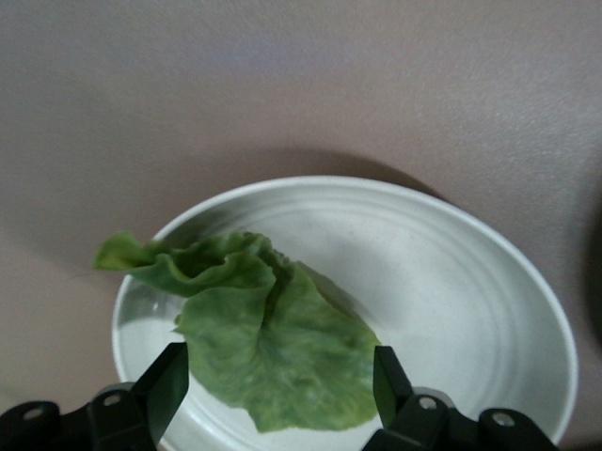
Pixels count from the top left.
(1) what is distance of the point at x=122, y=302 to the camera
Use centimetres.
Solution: 15 cm
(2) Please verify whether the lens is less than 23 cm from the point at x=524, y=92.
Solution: Yes
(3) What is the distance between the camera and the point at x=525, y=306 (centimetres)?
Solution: 14 cm
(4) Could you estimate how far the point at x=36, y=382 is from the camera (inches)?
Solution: 9 in
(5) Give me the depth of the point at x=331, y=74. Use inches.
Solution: 5 in
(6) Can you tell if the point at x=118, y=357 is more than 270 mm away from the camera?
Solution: No
